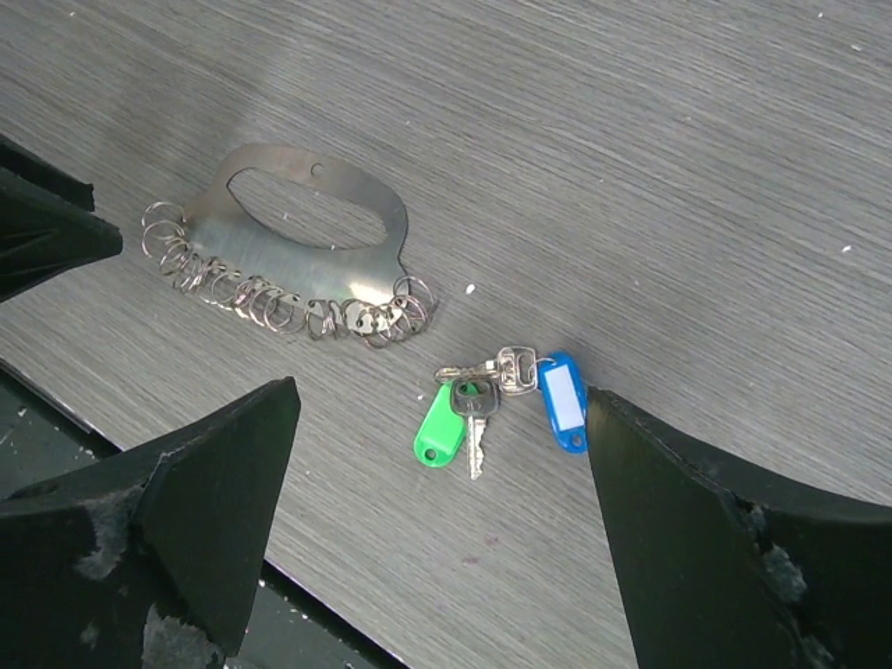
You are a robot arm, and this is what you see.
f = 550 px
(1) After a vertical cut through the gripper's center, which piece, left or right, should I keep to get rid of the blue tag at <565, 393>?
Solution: left
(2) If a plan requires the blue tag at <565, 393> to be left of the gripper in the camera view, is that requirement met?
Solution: no
